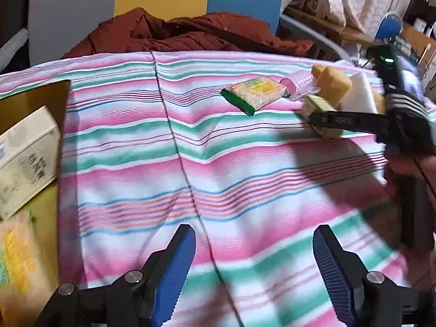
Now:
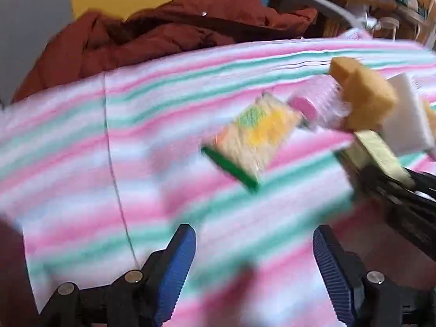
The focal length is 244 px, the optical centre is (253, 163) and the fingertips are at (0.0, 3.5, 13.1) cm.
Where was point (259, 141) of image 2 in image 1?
[258, 92]
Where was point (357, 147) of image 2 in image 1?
[308, 103]
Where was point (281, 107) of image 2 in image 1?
[273, 82]
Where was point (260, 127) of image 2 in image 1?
[259, 86]
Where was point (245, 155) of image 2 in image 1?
[249, 96]
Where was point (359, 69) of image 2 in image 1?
[328, 67]
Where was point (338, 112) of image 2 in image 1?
[310, 91]
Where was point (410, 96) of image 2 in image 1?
[362, 84]
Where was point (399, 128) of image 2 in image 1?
[353, 105]
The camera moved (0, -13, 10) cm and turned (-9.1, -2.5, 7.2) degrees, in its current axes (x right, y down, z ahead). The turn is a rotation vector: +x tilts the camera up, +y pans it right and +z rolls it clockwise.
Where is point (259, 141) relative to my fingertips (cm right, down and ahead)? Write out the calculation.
In image 1: (258, 92)
Lens distortion: small
Corrected for the turn = (258, 92) rotated by (9.1, 2.5, -7.2) degrees = (257, 47)
Disparity in y = 47 - 141 = -94 px
Pixels from centre = 47 - 163 = -116 px
Depth = (focal length * move down - pixels from centre * move ahead) / disparity = (244 * (-13) - (-116) * 10) / (-94) = (-3172 - (-1160)) / (-94) = -2012 / (-94) = 21.4 cm
Right of the camera = (x - centre x) * depth / focal length = (259 - 253) * 21.4 / 244 = 0.5 cm
Down from the camera = (y - centre y) * depth / focal length = (141 - 163) * 21.4 / 244 = -1.9 cm
From the fingertips = (right, down, depth) - fingertips = (0.5, -1.9, 21.4) - (0.0, 3.5, 13.1) = (0.5, -5.4, 8.3) cm
Is that point where the fingertips would close? no
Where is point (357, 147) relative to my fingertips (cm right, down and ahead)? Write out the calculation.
In image 1: (308, 103)
Lens distortion: small
Corrected for the turn = (308, 103) rotated by (9.1, 2.5, -7.2) degrees = (312, 51)
Disparity in y = 51 - 147 = -96 px
Pixels from centre = 51 - 163 = -112 px
Depth = (focal length * move down - pixels from centre * move ahead) / disparity = (244 * (-13) - (-112) * 10) / (-96) = (-3172 - (-1120)) / (-96) = -2052 / (-96) = 21.4 cm
Right of the camera ~ 9.7 cm
Down from the camera ~ -1.5 cm
From the fingertips = (right, down, depth) - fingertips = (9.7, -1.5, 21.4) - (0.0, 3.5, 13.1) = (9.7, -5.0, 8.3) cm
Is that point where the fingertips would close? no
